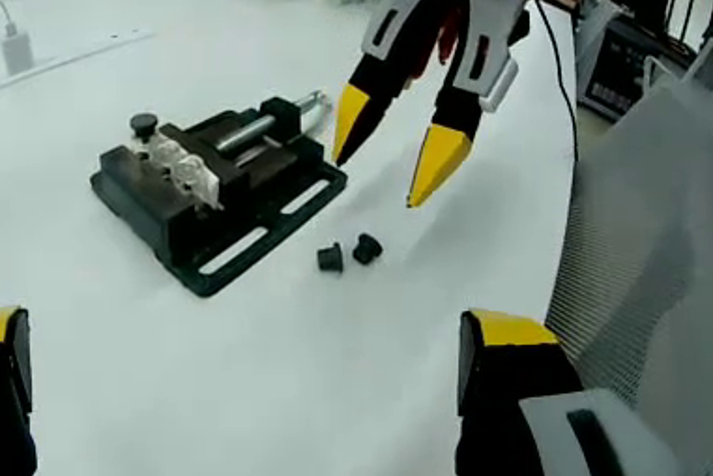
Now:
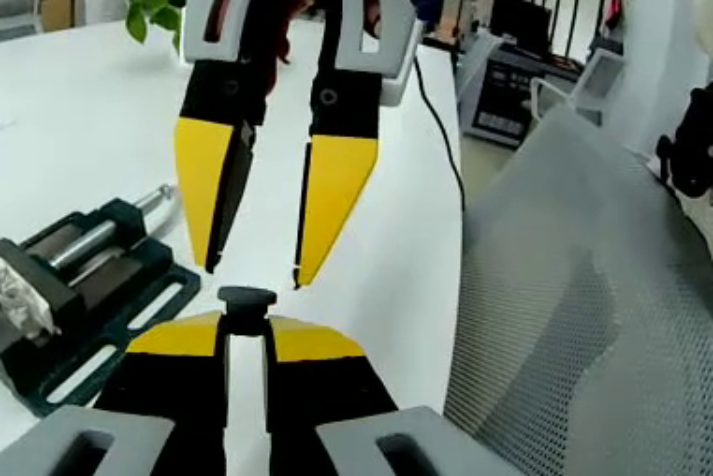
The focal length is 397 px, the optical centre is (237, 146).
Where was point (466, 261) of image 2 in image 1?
[573, 207]
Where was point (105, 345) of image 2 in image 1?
[258, 226]
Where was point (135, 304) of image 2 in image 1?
[289, 191]
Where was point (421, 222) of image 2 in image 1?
[538, 162]
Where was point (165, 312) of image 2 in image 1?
[315, 202]
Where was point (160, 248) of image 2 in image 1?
[312, 146]
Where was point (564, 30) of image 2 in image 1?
[681, 13]
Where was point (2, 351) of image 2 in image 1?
[170, 218]
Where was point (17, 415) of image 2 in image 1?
[167, 283]
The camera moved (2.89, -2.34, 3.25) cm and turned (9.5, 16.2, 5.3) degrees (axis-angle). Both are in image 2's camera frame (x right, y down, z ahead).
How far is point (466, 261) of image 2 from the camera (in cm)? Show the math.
Same point in image 1: (573, 207)
Lens distortion: too large to triangulate
Estimated depth ≈ 32.2 cm
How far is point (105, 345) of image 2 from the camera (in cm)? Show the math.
Same point in image 1: (258, 226)
Lens distortion: too large to triangulate
Estimated depth ≈ 20.9 cm
